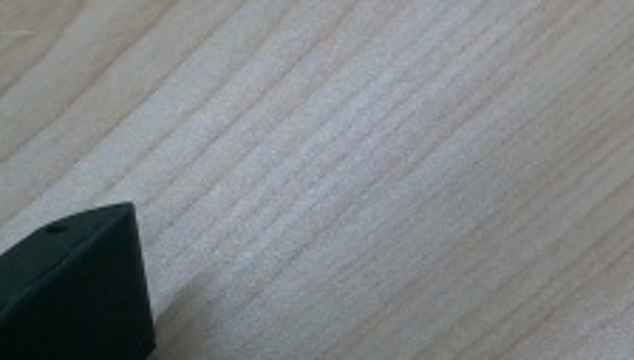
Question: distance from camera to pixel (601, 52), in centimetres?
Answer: 11.2 cm

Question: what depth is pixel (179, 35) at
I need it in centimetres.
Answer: 12.5 cm

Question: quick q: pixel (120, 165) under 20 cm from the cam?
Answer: yes

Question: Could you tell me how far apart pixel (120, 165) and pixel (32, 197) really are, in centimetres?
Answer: 1.5 cm

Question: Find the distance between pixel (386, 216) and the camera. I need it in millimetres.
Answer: 102 mm

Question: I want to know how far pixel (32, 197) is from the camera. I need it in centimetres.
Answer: 11.1 cm

